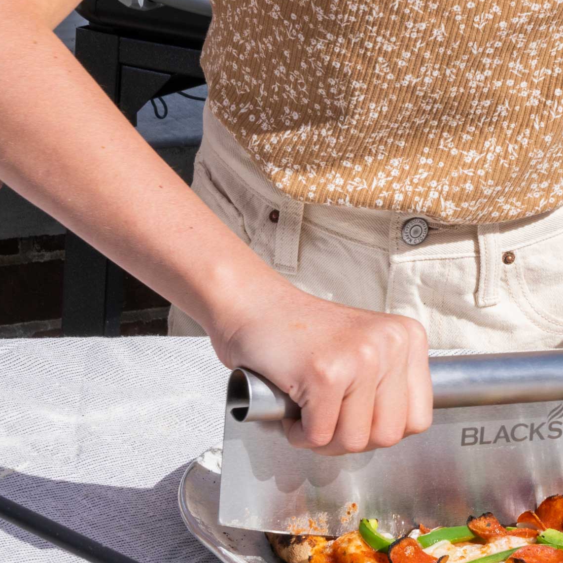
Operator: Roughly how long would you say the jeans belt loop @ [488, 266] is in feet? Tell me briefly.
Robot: The maximum extent of the jeans belt loop @ [488, 266] is roughly 0.2 feet.
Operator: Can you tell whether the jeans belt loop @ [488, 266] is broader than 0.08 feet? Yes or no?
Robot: No
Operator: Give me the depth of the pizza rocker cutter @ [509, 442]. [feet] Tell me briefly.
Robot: In this image, the depth of the pizza rocker cutter @ [509, 442] is roughly 3.7 feet.
